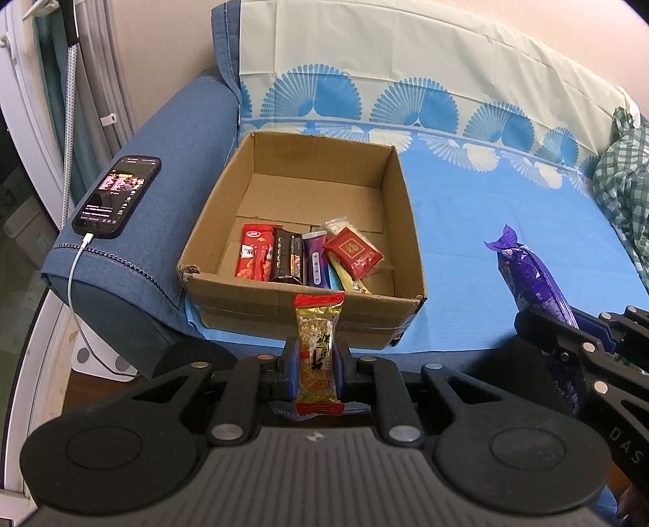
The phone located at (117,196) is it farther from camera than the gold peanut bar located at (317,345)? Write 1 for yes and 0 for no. 1
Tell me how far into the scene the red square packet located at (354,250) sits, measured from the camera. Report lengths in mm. 422
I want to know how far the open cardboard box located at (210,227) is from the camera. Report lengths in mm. 402
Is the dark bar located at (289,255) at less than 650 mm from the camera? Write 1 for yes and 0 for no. 1
